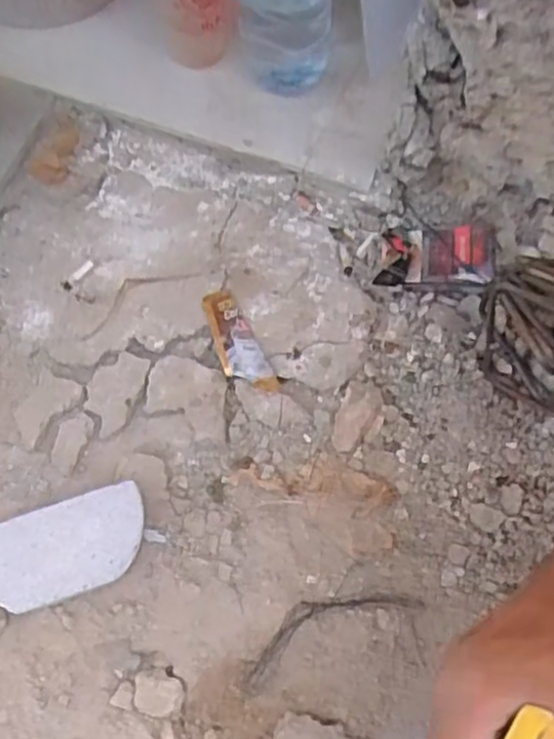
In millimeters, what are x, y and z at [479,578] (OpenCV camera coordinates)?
(157, 163, 554)

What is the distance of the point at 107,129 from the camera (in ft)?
2.26

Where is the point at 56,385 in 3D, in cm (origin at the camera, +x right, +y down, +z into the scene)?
(-19.4, 1.5, 63.6)

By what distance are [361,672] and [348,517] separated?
0.12 meters

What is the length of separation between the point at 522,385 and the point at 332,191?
239 millimetres

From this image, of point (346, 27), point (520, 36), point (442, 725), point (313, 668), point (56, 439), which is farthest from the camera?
point (346, 27)

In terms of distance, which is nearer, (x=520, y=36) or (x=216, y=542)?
(x=520, y=36)

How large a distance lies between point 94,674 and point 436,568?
284 mm

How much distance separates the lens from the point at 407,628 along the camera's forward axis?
0.55 metres

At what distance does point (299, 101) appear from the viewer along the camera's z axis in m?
0.68

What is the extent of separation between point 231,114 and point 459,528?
1.381 feet

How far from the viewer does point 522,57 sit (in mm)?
494

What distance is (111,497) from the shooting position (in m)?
0.57

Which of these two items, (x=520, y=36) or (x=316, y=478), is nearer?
(x=520, y=36)

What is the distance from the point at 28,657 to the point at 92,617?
6.1 centimetres

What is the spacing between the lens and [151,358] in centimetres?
63.5

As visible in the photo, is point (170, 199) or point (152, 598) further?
point (170, 199)

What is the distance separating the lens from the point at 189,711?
1.820ft

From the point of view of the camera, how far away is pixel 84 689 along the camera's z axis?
0.56m

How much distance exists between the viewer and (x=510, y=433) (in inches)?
22.86

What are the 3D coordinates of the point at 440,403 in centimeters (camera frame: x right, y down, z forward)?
(13.4, 2.9, 59.1)

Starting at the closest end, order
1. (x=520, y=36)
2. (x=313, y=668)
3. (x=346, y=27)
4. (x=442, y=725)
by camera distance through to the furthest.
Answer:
(x=442, y=725), (x=520, y=36), (x=313, y=668), (x=346, y=27)

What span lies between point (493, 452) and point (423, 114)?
10.78 inches
